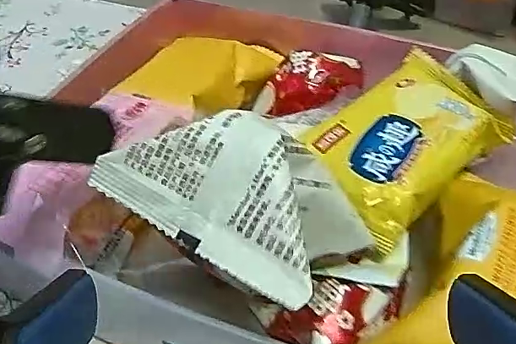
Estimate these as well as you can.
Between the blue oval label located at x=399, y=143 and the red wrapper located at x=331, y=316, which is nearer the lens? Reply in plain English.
That would be the red wrapper.
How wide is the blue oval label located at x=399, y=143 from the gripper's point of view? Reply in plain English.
Close to 2.1 centimeters.
